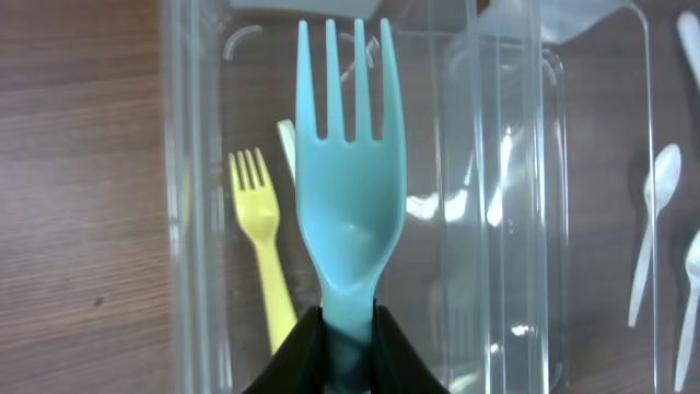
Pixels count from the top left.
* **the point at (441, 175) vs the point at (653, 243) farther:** point at (653, 243)
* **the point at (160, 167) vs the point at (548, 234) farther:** point at (548, 234)
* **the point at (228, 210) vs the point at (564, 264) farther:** point at (564, 264)
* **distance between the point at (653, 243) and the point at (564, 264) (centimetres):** 10.5
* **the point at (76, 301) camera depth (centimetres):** 20.3
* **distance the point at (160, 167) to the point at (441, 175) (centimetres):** 19.2
